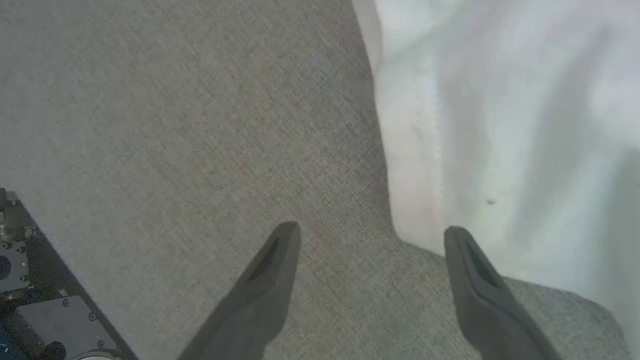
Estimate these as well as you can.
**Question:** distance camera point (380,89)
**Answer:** 12.5 cm

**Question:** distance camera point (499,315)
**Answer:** 7.1 cm

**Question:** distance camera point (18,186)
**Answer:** 17.5 cm

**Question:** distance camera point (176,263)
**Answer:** 15.7 cm

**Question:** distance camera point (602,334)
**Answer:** 11.8 cm

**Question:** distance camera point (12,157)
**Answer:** 17.6 cm

